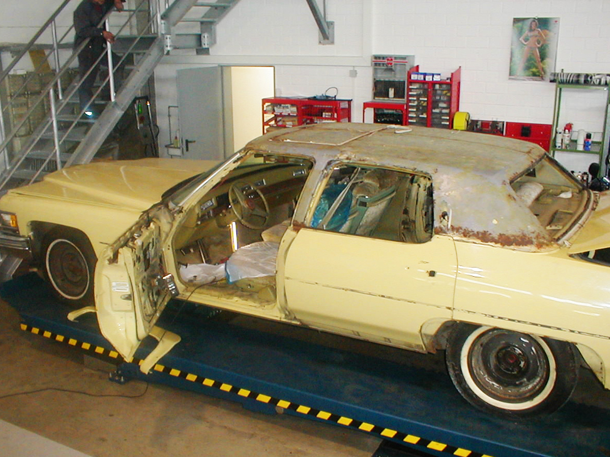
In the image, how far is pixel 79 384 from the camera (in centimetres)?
481

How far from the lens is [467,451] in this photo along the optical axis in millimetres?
3437

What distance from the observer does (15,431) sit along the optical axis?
12.7ft

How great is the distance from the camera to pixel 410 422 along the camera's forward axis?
351 centimetres

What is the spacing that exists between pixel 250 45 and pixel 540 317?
7624mm

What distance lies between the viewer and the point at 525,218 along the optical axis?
11.4 feet

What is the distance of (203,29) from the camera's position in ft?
32.3

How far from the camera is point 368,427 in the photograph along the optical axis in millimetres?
3667

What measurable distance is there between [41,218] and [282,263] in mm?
2230

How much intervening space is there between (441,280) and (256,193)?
216cm

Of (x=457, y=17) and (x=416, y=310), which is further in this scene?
(x=457, y=17)

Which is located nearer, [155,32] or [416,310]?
[416,310]

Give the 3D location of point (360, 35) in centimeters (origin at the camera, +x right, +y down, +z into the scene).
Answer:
(78, -271, 896)

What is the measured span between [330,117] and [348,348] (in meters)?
4.85

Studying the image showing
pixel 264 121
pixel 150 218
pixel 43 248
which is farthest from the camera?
pixel 264 121

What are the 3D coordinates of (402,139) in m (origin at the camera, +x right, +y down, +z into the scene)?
(0.64, -0.59, 4.17)

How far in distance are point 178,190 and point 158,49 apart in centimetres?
416

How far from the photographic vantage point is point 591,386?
3950mm

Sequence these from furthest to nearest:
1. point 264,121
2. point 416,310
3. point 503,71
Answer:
1. point 264,121
2. point 503,71
3. point 416,310

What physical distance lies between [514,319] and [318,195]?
135 centimetres

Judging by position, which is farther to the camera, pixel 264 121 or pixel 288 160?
pixel 264 121

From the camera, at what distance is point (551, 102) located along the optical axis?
7.87 meters

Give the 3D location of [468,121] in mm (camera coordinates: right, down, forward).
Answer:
(2124, -1388, 8265)
